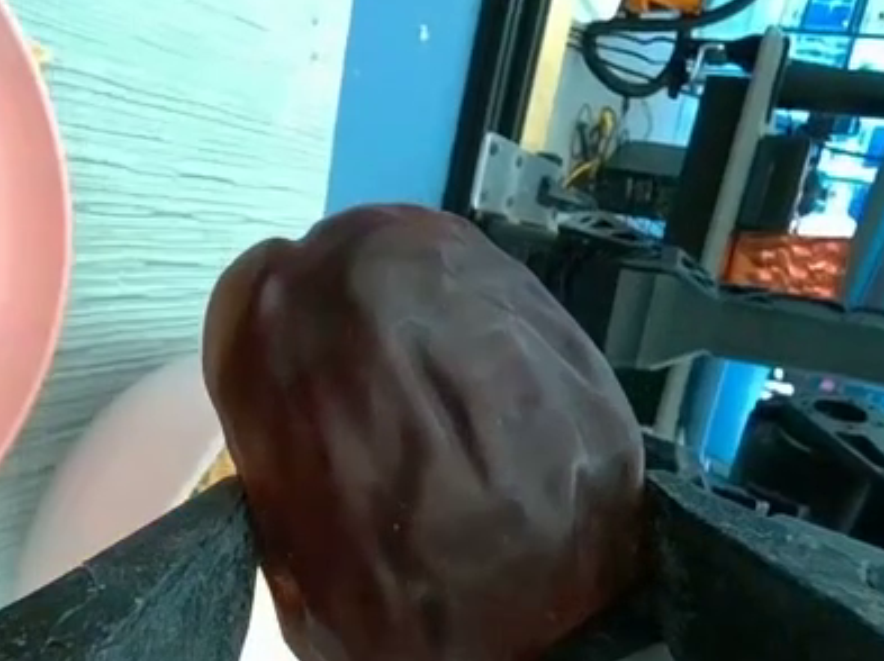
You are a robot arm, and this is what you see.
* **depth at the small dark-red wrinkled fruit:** 9.2cm
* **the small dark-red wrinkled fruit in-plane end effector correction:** left by 0.5cm, then up by 2.1cm
